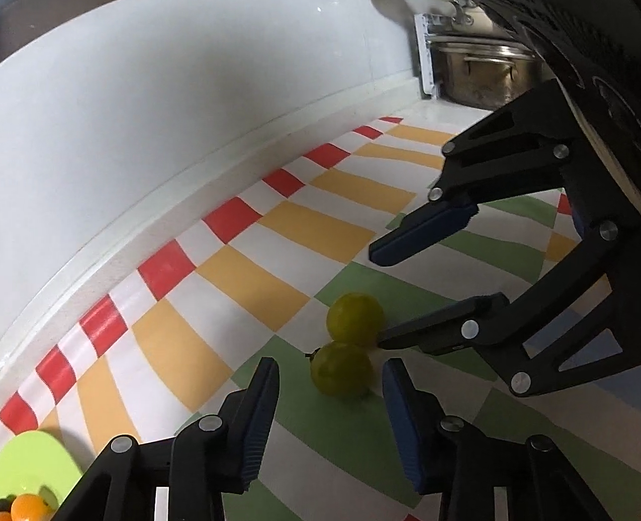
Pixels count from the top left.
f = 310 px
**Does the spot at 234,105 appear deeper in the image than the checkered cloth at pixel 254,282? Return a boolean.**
true

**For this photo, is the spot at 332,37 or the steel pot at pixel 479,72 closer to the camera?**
The nearer one is the spot at 332,37.

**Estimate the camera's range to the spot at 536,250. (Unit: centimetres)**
Approximately 17.4 cm.

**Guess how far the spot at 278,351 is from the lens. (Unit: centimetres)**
16.4 cm from the camera.

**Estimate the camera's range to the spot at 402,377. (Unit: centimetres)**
Its depth is about 9.1 cm.

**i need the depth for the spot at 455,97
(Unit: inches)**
The spot at 455,97 sits about 17.7 in away.

